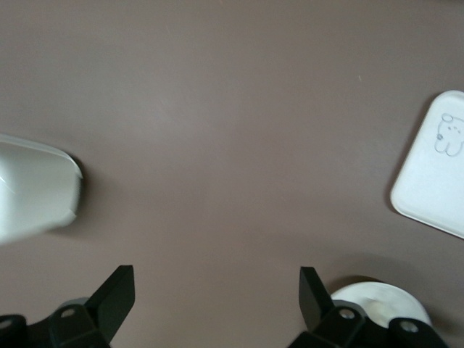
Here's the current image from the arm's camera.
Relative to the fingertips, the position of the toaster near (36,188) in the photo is higher.
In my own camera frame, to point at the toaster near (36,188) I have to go up.
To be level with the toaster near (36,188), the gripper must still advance 26.0 centimeters.
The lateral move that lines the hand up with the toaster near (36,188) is 29.0 centimeters to the left.
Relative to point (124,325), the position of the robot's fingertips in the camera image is higher.
